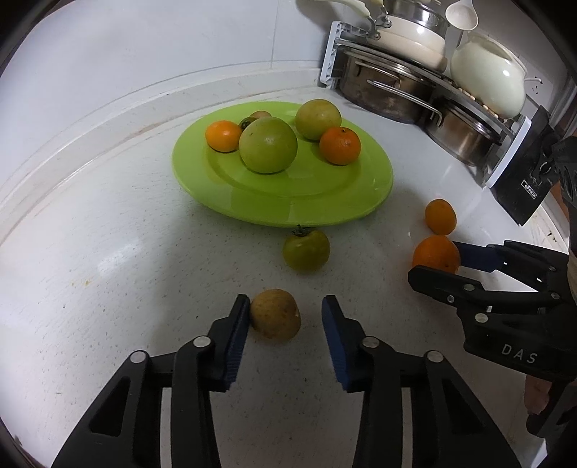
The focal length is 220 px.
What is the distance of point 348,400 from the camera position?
0.103 meters

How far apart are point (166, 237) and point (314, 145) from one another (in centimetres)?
17.9

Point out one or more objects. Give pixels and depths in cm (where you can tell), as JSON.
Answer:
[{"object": "green plate", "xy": [289, 205], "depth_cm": 16.2}, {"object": "green tomato", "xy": [305, 250], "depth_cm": 13.2}, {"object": "white kettle", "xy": [486, 85]}, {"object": "black box", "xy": [523, 186]}, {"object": "small brown fruit", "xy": [275, 314], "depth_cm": 10.6}]

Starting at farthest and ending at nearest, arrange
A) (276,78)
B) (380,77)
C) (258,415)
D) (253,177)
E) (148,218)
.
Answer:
(276,78), (380,77), (253,177), (148,218), (258,415)

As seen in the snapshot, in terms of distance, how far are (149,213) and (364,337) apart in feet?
0.591

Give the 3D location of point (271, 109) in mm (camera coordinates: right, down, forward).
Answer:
(-19, -179, 256)

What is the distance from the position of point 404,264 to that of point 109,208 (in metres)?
0.270

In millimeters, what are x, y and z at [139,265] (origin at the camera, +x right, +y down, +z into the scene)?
(-107, 16, 135)

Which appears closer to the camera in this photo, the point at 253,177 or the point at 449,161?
the point at 253,177

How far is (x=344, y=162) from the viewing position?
203 millimetres

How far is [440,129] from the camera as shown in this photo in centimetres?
30.7

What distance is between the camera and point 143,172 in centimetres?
19.0

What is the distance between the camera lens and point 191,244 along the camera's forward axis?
0.151m

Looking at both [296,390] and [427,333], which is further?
[427,333]

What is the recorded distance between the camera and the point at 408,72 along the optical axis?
9.91 inches

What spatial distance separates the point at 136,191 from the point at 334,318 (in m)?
0.203

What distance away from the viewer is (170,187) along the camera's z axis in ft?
0.594

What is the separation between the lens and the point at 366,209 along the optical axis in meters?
0.161
